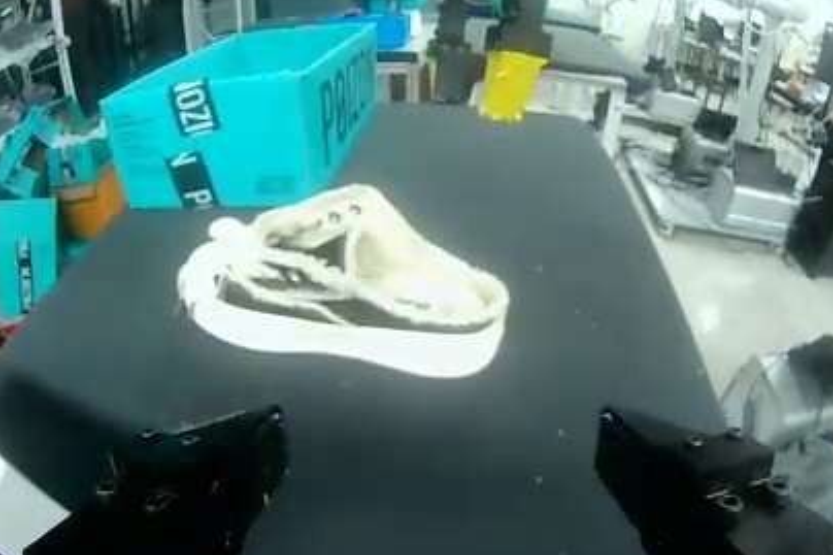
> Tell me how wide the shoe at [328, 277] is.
approximately 12.4 cm
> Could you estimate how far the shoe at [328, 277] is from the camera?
approximately 25.4 cm
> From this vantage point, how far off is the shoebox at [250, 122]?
approximately 41.4 cm
